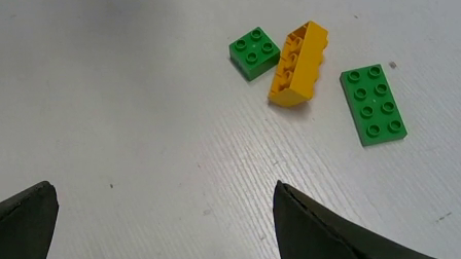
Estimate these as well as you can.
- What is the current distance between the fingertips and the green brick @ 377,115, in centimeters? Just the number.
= 23.1
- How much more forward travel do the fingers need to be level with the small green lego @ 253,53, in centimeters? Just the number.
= 19.2
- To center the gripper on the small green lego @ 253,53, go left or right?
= right
